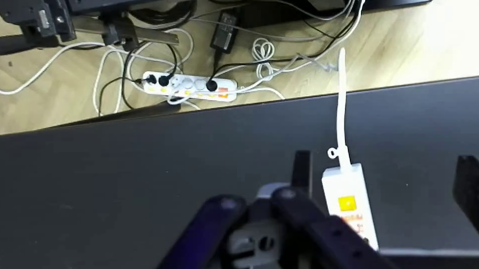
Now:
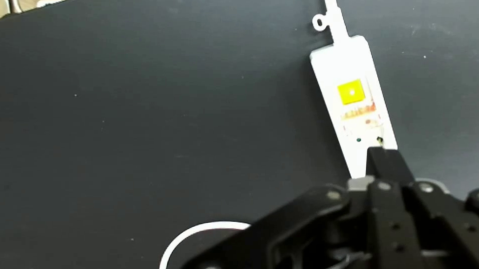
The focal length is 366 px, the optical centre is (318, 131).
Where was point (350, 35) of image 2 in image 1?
[352, 162]
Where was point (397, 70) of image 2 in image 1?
[386, 190]
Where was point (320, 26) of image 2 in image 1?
[332, 155]
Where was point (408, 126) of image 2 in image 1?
[391, 232]
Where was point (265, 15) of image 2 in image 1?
[298, 141]
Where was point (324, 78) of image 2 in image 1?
[329, 191]
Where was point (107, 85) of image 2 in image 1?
[189, 168]
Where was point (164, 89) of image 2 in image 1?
[224, 177]
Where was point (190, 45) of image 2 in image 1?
[247, 152]
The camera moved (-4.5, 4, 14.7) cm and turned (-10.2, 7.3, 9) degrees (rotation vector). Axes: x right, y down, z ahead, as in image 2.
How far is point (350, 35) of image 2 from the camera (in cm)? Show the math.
Match in image 1: (352, 162)
Lens distortion: small
With the camera's turn undone = (352, 162) rotated by (10.2, -7.3, -9) degrees = (305, 95)
Shift in y = 95 - 35 = 60 px
Pixels from centre = 95 - 131 = -36 px
Depth = (focal length * move down - pixels from centre * move ahead) / shift = (366 * 4 - (-36) * 14.7) / 60 = (1464 - (-529.2)) / 60 = 1993.2 / 60 = 33.2 cm
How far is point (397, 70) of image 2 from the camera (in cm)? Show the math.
Match in image 1: (386, 190)
Lens distortion: small
With the camera's turn undone = (386, 190) rotated by (10.2, -7.3, -9) degrees = (341, 117)
Shift in x = 341 - 397 = -56 px
Pixels from centre = 341 - 318 = 23 px
Depth = (focal length * move right - pixels from centre * move ahead) / shift = (366 * (-4.5) - 23 * 14.7) / (-56) = (-1647 - 338.1) / (-56) = -1985.1 / (-56) = 35.4 cm
